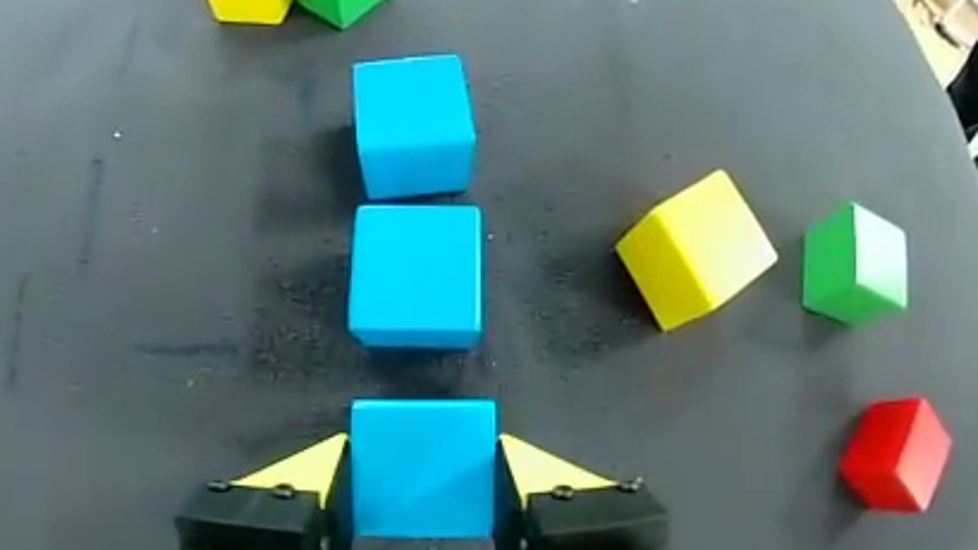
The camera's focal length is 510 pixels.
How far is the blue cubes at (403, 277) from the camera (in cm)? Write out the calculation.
True size ~ 3.0 cm
Edges: (350, 277), (481, 277)
Size in pixels = 481 - 350 = 131 px
Distance from the camera = focal length * true size / size in pixels = 510 * 3.0 / 131 = 11.7 cm
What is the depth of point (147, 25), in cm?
18.2
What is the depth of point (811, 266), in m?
0.138
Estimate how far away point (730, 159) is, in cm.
15.7
